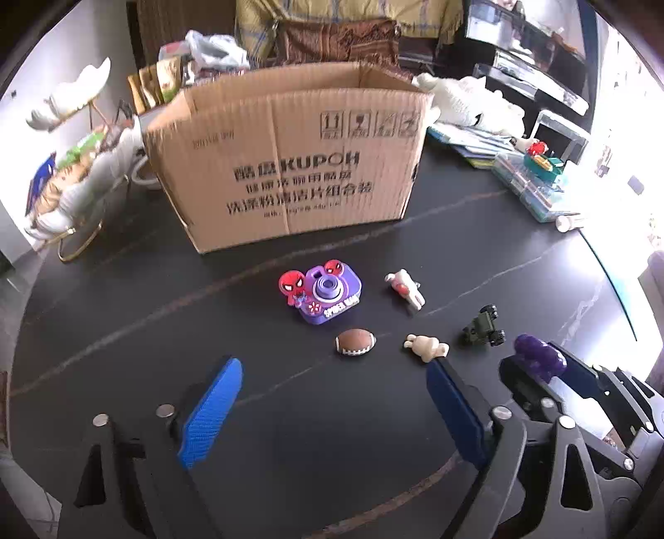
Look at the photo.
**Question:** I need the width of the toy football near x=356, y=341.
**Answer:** about 0.021 m

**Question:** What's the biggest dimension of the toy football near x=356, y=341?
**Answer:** about 0.030 m

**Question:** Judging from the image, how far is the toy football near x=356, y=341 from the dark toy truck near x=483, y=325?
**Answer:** about 0.102 m

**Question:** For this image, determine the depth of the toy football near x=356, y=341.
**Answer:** about 0.188 m

